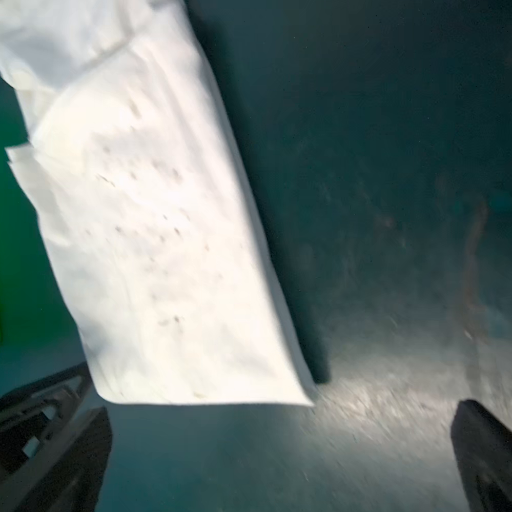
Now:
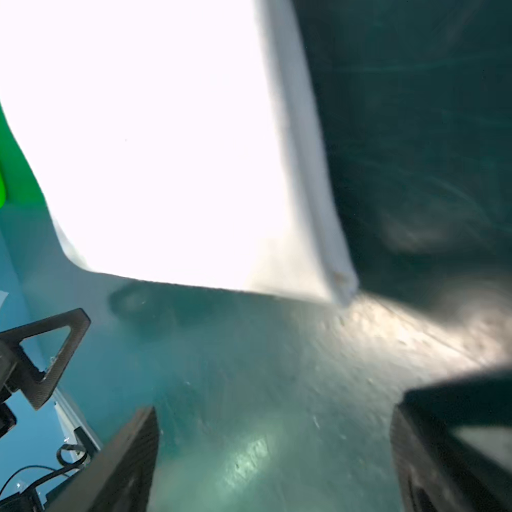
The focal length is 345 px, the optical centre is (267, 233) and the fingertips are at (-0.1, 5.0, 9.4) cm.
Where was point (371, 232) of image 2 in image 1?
[323, 369]
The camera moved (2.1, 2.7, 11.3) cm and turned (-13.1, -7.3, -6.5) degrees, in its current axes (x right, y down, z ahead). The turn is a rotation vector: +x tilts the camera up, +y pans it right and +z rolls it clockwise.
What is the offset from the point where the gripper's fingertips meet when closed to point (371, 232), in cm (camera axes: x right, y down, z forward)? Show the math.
Same point in image 1: (323, 369)
Lens distortion: small, but non-square pixels can throw off triangulation
Estimated depth ≈ 8.4 cm
Right of the camera = (x - centre x) · depth / focal length = (371 - 267) · 8.4 / 345 = 2.5 cm
Down from the camera = (y - centre y) · depth / focal length = (232 - 233) · 8.4 / 345 = 0.0 cm
From the fingertips = (right, down, depth) - fingertips = (2.5, 0.0, 8.4) - (-0.1, 5.0, 9.4) = (2.6, -5.0, -1.0) cm
Between the fingers? no
